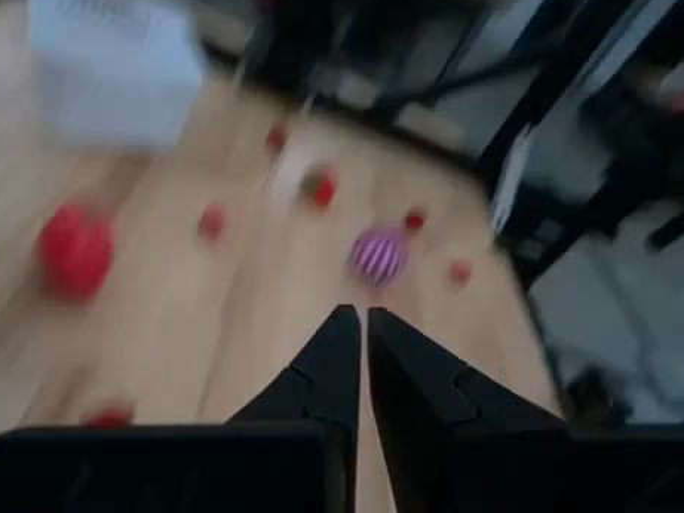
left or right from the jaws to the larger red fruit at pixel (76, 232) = left
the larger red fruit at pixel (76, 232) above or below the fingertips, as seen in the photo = above
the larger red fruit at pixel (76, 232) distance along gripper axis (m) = 0.207
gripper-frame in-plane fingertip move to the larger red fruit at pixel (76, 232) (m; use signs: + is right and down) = [-0.173, 0.042]
